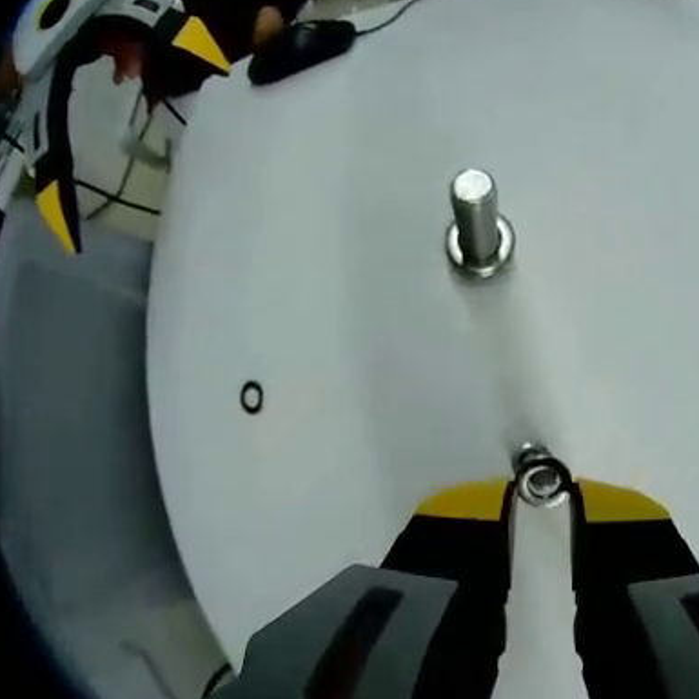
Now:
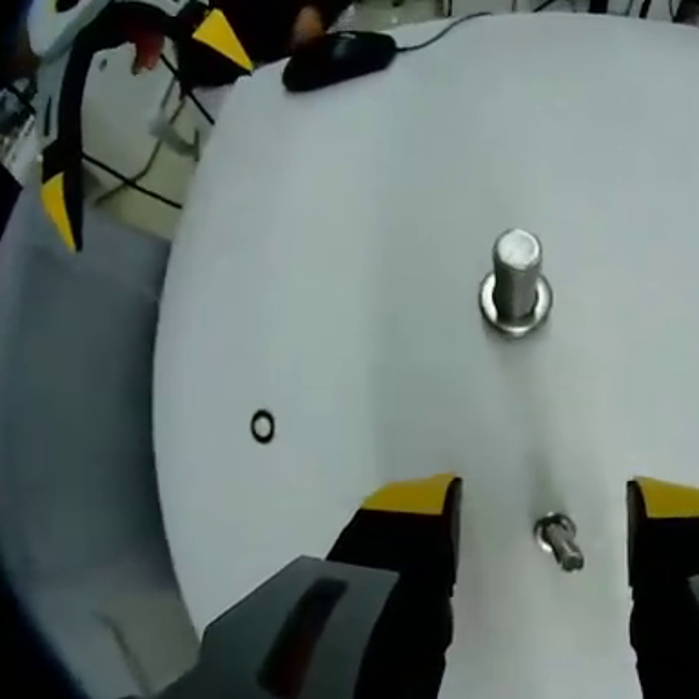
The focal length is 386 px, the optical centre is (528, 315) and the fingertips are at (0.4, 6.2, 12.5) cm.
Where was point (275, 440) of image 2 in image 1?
[264, 409]
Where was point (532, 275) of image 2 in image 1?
[491, 212]
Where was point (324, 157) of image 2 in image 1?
[293, 139]
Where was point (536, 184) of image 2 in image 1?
[495, 140]
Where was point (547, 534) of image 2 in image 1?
[527, 473]
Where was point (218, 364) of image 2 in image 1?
[207, 343]
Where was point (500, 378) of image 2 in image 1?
[470, 321]
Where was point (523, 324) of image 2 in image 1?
[489, 264]
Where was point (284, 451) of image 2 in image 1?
[274, 419]
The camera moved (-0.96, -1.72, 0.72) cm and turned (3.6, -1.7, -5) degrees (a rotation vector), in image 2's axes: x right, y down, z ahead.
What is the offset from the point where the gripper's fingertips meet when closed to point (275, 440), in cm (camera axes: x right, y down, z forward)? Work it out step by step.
Match in image 1: (264, 409)
Lens distortion: too large to triangulate
Depth ≈ 16.7 cm
Right of the camera ≈ -13.6 cm
Down from the camera ≈ 6.7 cm
Offset = (right, down, depth) − fingertips = (-13.6, 6.7, 16.7) − (0.4, 6.2, 12.5) = (-14.0, 0.5, 4.2) cm
Would closing now pinch that exact spot? no
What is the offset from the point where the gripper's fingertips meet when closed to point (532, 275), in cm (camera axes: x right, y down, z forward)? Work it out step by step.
Match in image 1: (491, 212)
Lens distortion: small
Corrected for the turn = (491, 212) rotated by (-3.6, 1.7, 5) degrees = (511, 235)
Disparity in y = 235 − 275 = -40 px
Pixels from centre = 235 − 315 = -80 px
Depth = (focal length × move down − pixels from centre × move ahead) / disparity = (386 × (-1.72) − (-80) × 0.72) / (-40) = (-663.92 − (-57.6)) / (-40) = -606.32 / (-40) = 15.2 cm
Right of the camera = (x − centre x) × depth / focal length = (532 − 528) × 15.2 / 386 = 0.2 cm
Down from the camera = (y − centre y) × depth / focal length = (275 − 315) × 15.2 / 386 = -1.6 cm
Offset = (right, down, depth) − fingertips = (0.2, -1.6, 15.2) − (0.4, 6.2, 12.5) = (-0.2, -7.8, 2.7) cm
Would closing now pinch that exact spot? no
